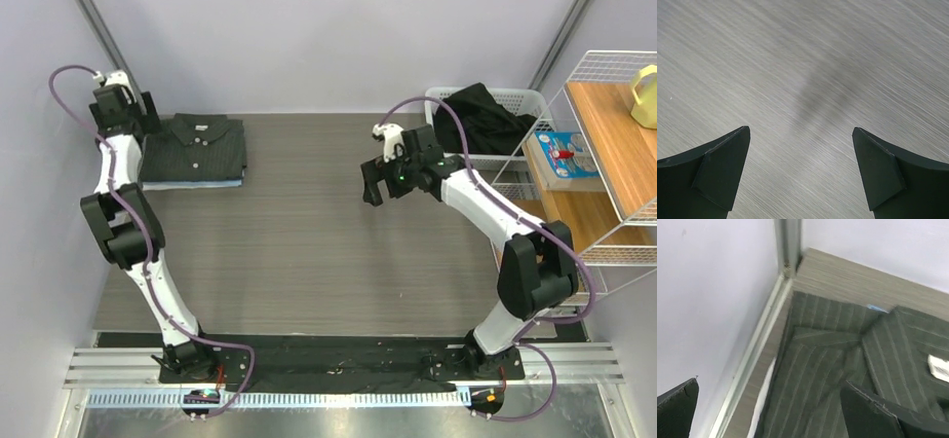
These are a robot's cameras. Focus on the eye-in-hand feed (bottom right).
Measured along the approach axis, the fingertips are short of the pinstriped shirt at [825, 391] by 52 mm.
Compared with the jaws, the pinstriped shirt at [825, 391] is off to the right.
